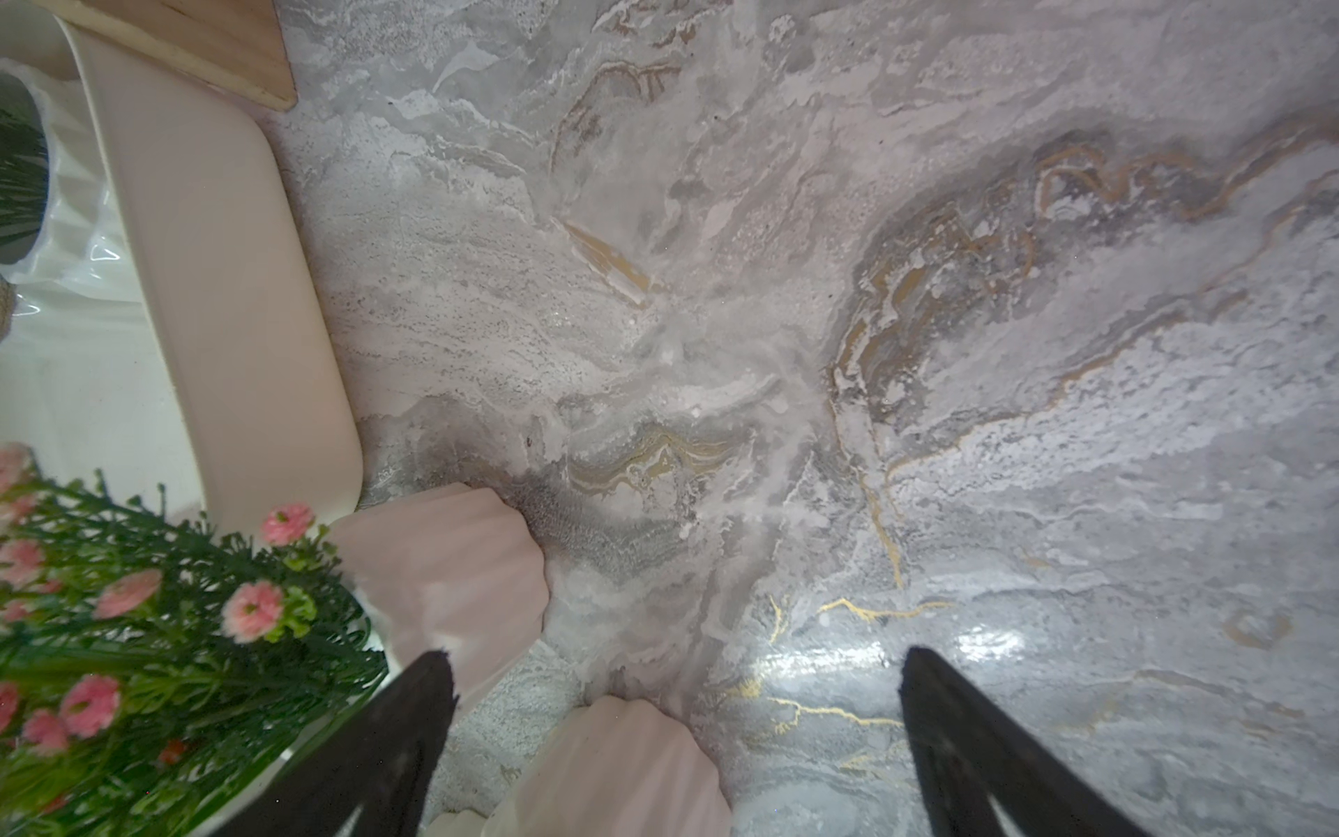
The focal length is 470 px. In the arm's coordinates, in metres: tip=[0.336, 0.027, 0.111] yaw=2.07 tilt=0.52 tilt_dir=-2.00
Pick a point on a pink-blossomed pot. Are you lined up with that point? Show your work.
Pink-blossomed pot: at (439, 553)
Where the gripper would land: (754, 531)
Error right in the image: about -0.113 m
Error up in the image: about -0.006 m
Image right, in the arm's axes = (cos(yaw), sin(yaw)) = (cos(2.07), sin(2.07)) = (-0.479, 0.878)
Image up, in the arm's axes = (-sin(yaw), cos(yaw)) = (-0.878, -0.479)
Move = error right * image right + error up * image up = -0.113 * (-0.479, 0.878) + (-0.006) * (-0.878, -0.479) = (0.059, -0.096) m
New position = tip + move = (0.336, 0.027) + (0.059, -0.096) = (0.395, -0.069) m
Distance to move = sqrt(0.059^2 + (-0.096)^2) = 0.113 m
Lined up (within 0.02 m)? 0.113 >= 0.02, so no
